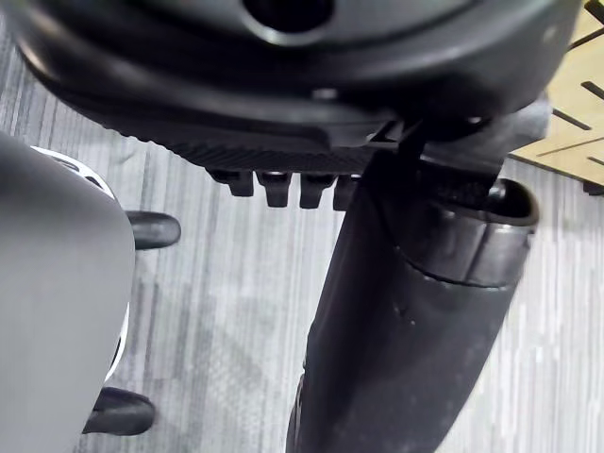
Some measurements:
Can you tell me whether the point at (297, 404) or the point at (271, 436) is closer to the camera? point at (297, 404)
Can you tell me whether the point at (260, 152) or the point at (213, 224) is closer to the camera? point at (260, 152)
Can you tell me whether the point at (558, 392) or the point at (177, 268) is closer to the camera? point at (177, 268)
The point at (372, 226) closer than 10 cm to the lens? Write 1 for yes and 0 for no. 1
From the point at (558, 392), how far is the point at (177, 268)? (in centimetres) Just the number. 135.8
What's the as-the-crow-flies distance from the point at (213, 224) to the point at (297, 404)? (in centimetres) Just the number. 55.8
